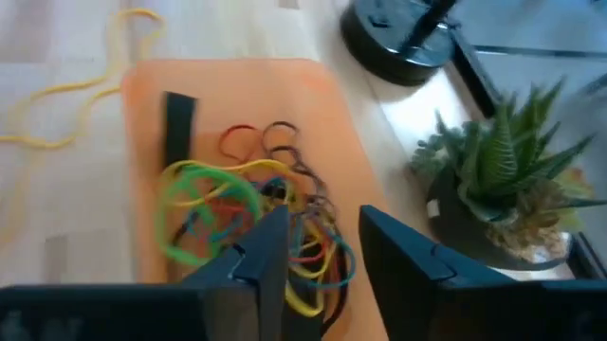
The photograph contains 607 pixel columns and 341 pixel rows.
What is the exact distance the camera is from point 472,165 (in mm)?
194

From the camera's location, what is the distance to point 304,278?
17.0 cm

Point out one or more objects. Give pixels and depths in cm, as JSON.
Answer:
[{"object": "small spiky green plant", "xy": [512, 161], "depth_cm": 17.9}, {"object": "bin", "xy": [314, 123], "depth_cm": 24.0}]

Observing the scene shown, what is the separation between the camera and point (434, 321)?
2.43 inches

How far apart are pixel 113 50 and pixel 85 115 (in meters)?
0.062

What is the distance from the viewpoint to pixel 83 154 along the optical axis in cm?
19.9

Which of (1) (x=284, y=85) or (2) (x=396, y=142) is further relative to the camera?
(2) (x=396, y=142)

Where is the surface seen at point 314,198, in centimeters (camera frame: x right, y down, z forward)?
(0.9, 2.1, 21.6)

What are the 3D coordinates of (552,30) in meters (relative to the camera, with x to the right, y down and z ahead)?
(2.090, -1.150, 2.549)

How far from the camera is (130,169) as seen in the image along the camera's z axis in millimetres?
205

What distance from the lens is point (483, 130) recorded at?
0.199m

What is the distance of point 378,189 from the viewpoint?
0.837 feet

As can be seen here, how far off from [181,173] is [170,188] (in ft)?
0.036

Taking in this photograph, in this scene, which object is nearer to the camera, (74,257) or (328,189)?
(74,257)

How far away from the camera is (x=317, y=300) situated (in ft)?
0.543

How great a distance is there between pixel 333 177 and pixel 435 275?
0.169 meters

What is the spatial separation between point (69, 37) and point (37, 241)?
0.156m

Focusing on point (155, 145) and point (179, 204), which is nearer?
point (179, 204)
